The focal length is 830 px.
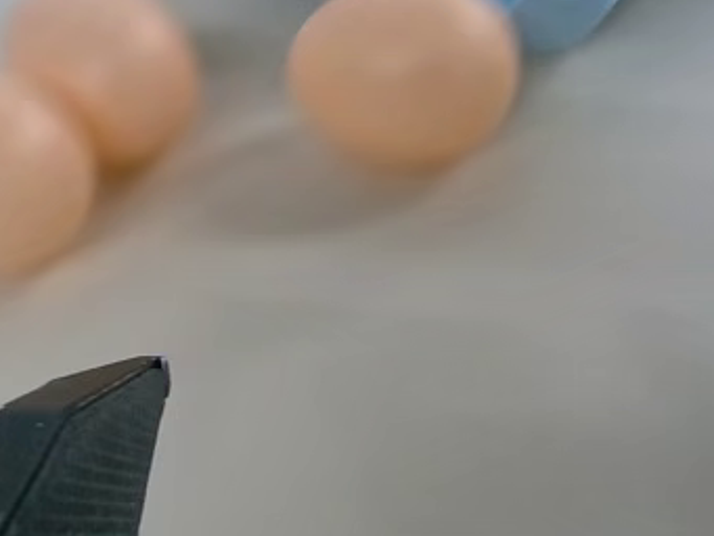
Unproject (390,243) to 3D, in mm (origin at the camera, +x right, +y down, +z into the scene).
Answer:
(7, -5, 174)

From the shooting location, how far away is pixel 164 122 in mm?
184

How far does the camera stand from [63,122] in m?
0.167

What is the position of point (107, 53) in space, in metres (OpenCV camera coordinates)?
(-0.052, -0.045, 0.180)

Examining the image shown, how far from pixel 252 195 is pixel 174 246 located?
2.2 centimetres

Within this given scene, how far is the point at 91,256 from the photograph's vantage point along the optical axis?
182mm

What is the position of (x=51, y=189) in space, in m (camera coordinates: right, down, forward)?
(-0.058, -0.015, 0.162)

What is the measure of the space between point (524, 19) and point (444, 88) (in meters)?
0.043

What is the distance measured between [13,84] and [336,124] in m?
0.064

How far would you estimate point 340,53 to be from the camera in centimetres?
17.1

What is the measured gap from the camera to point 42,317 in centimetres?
17.0

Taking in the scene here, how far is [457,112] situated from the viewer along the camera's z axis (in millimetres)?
173

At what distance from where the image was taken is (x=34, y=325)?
0.169m

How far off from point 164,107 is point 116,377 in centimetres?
10.5

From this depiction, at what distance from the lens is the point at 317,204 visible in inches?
7.35

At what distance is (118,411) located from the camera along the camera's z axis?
85 mm

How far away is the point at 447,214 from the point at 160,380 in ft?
0.307
